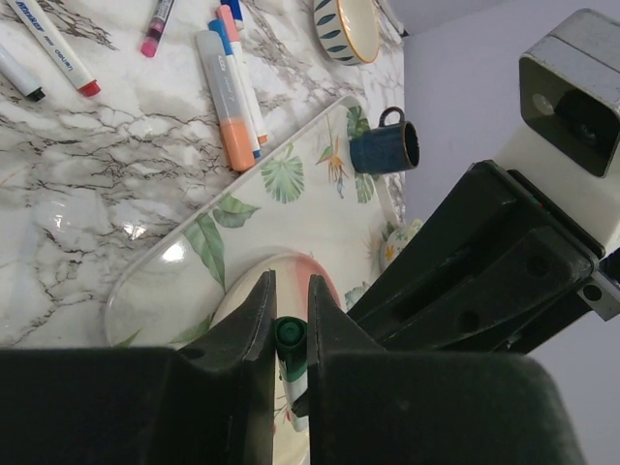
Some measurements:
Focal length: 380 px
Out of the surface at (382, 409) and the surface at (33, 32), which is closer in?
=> The closer one is the surface at (382, 409).
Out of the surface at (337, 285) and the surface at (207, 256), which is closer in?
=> The closer one is the surface at (207, 256).
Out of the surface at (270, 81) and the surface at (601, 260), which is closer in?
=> The closer one is the surface at (601, 260).
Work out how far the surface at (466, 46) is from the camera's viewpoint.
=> Somewhere near 733 mm.
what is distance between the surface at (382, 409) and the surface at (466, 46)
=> Around 851 mm.
